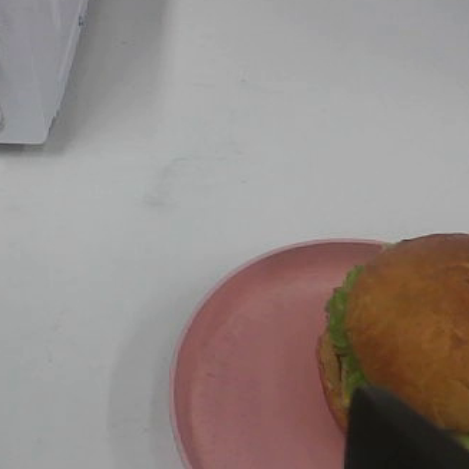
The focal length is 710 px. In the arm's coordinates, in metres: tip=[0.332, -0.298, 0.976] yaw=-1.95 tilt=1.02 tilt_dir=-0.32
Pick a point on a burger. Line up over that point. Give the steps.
Burger: at (451, 339)
Going straight down, the gripper lands: below the picture
Offset right in the picture ≈ 0.119 m
Offset up in the picture ≈ 0.106 m
Picture right, in the arm's axes = (cos(yaw), sin(yaw)) = (cos(-1.95), sin(-1.95)) = (-0.370, -0.929)
Picture up, in the arm's axes = (-sin(yaw), cos(yaw)) = (0.929, -0.370)
Move = offset right × picture right + offset up × picture up = 0.119 × (-0.370, -0.929) + 0.106 × (0.929, -0.370) = (0.054, -0.150) m
New position = tip + move = (0.332, -0.298) + (0.054, -0.150) = (0.386, -0.448) m
Distance to move = √(0.054² + (-0.150)²) = 0.159 m
Lined up already (within 0.02 m)? 0.159 ≥ 0.02, so no
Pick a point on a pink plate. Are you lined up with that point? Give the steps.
Pink plate: at (263, 408)
Going straight down, the gripper lands: below the picture
Offset right in the picture ≈ 0.047 m
Offset up in the picture ≈ 0.118 m
Picture right, in the arm's axes = (cos(yaw), sin(yaw)) = (cos(-1.95), sin(-1.95)) = (-0.370, -0.929)
Picture up, in the arm's axes = (-sin(yaw), cos(yaw)) = (0.929, -0.370)
Move = offset right × picture right + offset up × picture up = 0.047 × (-0.370, -0.929) + 0.118 × (0.929, -0.370) = (0.092, -0.087) m
New position = tip + move = (0.332, -0.298) + (0.092, -0.087) = (0.424, -0.385) m
Distance to move = √(0.092² + (-0.087)²) = 0.127 m
Lined up (within 0.02 m)? 0.127 ≥ 0.02, so no
